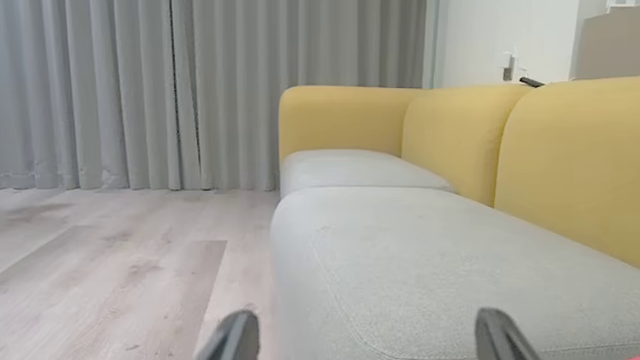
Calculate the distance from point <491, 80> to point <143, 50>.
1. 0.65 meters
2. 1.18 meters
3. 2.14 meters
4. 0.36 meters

3

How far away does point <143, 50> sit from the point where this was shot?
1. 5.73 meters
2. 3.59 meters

2

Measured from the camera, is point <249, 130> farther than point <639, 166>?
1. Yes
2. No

1

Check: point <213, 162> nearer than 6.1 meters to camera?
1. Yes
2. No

1

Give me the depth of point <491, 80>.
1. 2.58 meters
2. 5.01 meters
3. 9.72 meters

1

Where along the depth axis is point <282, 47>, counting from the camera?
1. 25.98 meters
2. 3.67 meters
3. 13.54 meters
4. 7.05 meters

2

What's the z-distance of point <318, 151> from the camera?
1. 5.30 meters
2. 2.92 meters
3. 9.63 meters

2

